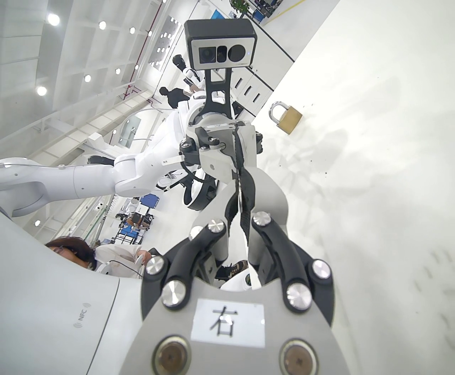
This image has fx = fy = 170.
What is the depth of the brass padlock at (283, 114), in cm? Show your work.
Physical span ~ 4.2 cm
Edge pixels: (276, 125), (290, 106)
Span in the image = sqrt((290 - 276)**2 + (125 - 106)**2) = 24 px
Depth = focal length * physical span / span in the image = 170 * 4.2 / 24 = 29.8 cm
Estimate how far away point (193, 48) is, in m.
0.158
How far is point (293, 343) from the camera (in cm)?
4.8
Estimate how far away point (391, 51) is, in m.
0.206
